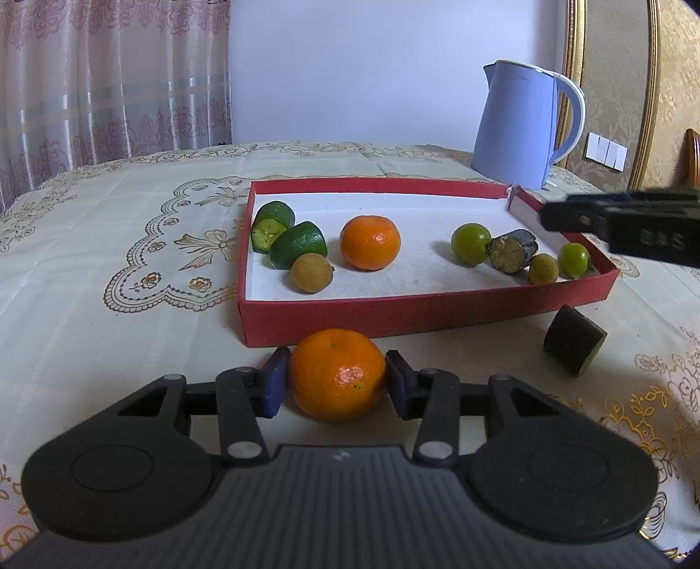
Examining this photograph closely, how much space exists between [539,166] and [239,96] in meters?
1.129

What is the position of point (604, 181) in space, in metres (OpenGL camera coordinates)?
(0.906, 0.329, -0.813)

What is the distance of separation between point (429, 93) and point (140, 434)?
1.203 meters

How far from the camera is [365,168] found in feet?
1.576

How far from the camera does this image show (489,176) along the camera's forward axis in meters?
0.527

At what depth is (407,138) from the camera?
3.617ft

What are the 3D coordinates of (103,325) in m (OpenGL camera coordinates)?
(-0.158, -0.032, -0.173)

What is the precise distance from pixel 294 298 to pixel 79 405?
152mm

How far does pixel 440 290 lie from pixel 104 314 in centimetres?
24.1

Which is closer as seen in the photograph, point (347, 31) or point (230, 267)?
point (230, 267)

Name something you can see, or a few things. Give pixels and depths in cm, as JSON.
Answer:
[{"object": "orange", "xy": [337, 374], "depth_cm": 12.1}, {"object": "blue kettle", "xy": [523, 127], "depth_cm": 45.7}, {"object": "red tray", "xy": [393, 313], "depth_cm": 17.5}, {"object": "brown longan", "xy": [312, 272], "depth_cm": 20.6}, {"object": "embroidered tablecloth", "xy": [109, 280], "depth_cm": 21.4}, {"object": "small green fruit", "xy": [574, 260], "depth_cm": 24.7}]

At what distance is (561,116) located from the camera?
2.500 ft

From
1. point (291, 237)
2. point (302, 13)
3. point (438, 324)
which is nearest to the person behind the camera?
point (438, 324)

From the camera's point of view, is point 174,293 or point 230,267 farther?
point 230,267

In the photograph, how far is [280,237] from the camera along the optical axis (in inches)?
9.02

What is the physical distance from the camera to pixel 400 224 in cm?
31.2

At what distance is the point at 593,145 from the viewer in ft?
2.528

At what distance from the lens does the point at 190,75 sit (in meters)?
0.939
